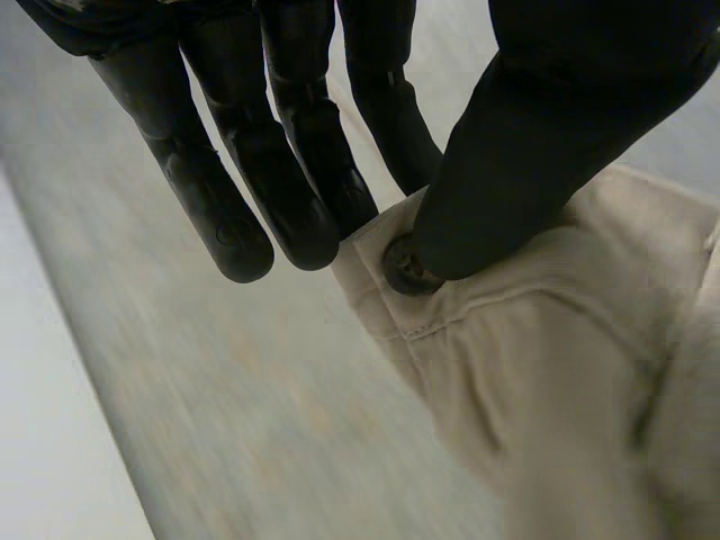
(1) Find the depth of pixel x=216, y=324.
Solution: Looks like 66.0 centimetres.
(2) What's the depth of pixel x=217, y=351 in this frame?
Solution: Close to 64.9 centimetres.
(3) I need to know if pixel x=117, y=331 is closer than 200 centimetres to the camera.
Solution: yes
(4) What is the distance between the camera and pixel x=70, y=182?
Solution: That's 75.2 centimetres.
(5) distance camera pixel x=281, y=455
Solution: Maybe 60.3 centimetres.
